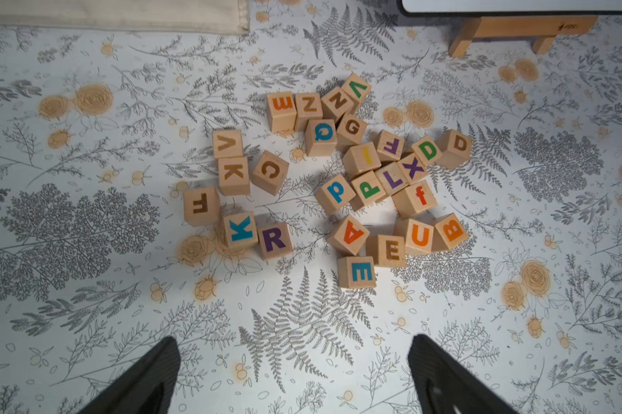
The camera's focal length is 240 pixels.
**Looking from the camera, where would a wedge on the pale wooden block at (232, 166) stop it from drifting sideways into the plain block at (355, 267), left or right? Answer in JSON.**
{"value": "right"}

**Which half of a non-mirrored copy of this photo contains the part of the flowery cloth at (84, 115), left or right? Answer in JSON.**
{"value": "left"}

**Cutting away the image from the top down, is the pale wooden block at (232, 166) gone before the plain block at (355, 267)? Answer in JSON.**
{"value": "yes"}

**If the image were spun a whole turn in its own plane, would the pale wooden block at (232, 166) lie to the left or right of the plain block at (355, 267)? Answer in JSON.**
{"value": "left"}

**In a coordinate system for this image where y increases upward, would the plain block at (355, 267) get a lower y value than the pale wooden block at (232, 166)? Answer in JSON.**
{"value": "yes"}

